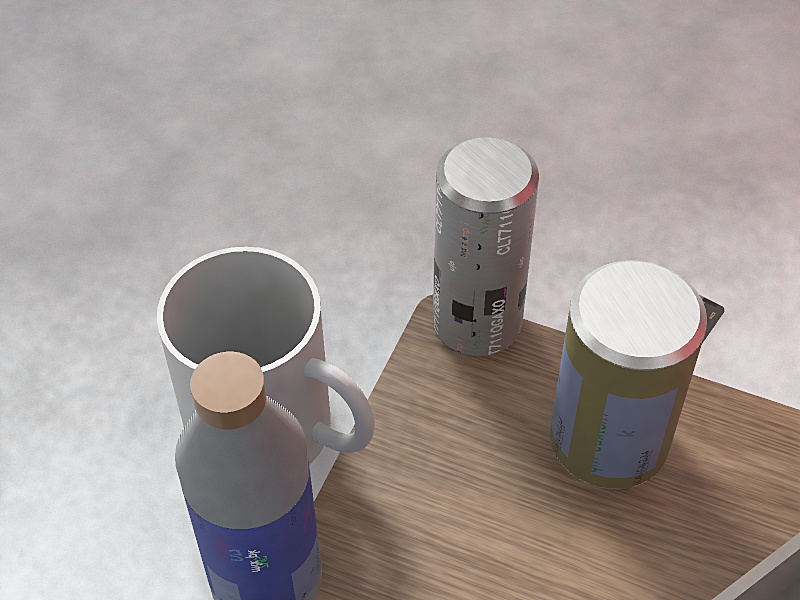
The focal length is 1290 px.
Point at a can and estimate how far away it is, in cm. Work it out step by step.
Pixel: (482, 244)
Endpoints: (434, 244), (530, 249)
Size in pixels = √((530 − 434)² + (249 − 244)²) = 96 px
Real size ≈ 5.1 cm
Depth = focal length × real size ÷ size in pixels = 1290 × 5.1 ÷ 96 = 68.5 cm
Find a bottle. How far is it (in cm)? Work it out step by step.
Pixel: (248, 486)
Endpoints: (181, 486), (309, 470)
Size in pixels = √((309 − 181)² + (486 − 470)²) = 129 px
Real size ≈ 5.6 cm
Depth = focal length × real size ÷ size in pixels = 1290 × 5.6 ÷ 129 = 56.0 cm
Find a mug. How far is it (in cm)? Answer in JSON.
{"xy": [263, 327], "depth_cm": 72.1}
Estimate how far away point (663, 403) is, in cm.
63.5
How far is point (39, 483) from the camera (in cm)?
70.7
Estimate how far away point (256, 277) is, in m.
0.686
